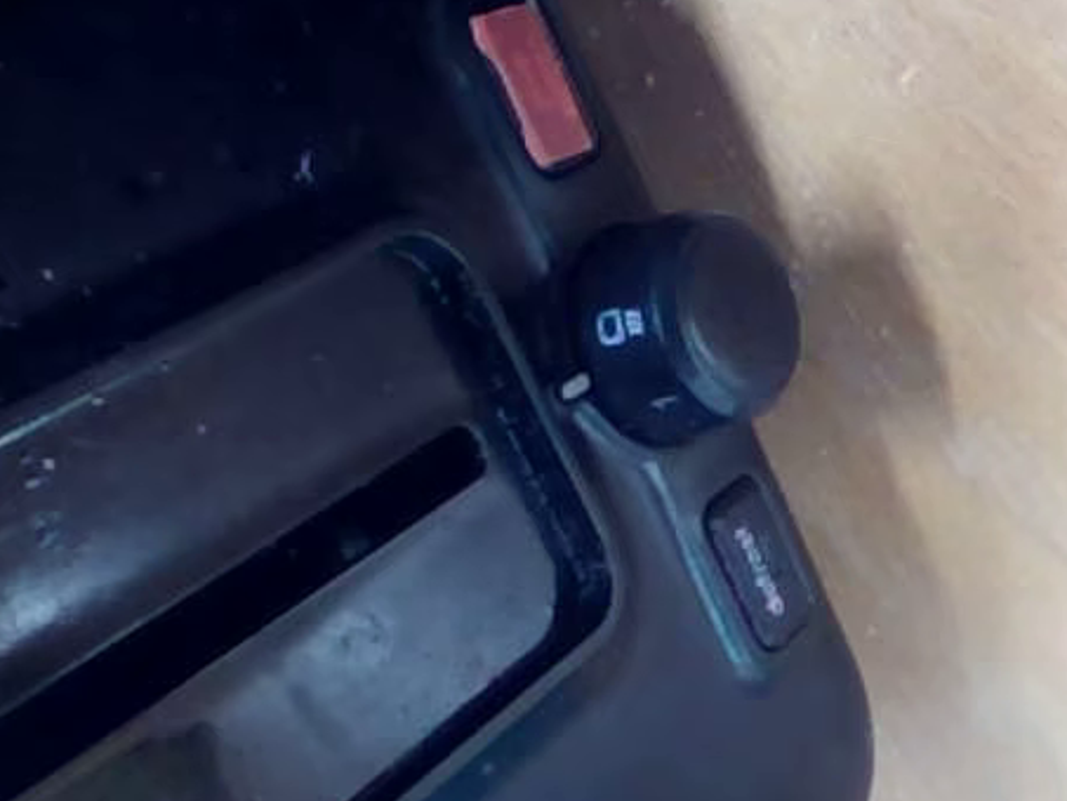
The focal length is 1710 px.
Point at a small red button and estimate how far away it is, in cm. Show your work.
Position in the image: (528, 83)
Edges: (498, 7), (574, 164)
Size in pixels = sqrt((574 - 498)^2 + (164 - 7)^2) = 174 px
Real size ≈ 2.8 cm
Depth = focal length * real size / size in pixels = 1710 * 2.8 / 174 = 27.5 cm
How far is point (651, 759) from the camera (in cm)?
29.0
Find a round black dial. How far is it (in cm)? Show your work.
Position in the image: (679, 328)
Edges: (573, 355), (794, 300)
Size in pixels = sqrt((794 - 573)^2 + (355 - 300)^2) = 228 px
Real size ≈ 4.1 cm
Depth = focal length * real size / size in pixels = 1710 * 4.1 / 228 = 30.7 cm
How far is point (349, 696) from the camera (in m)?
0.247
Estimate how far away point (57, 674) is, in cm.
21.6
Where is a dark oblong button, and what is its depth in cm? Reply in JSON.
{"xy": [757, 568], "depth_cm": 31.5}
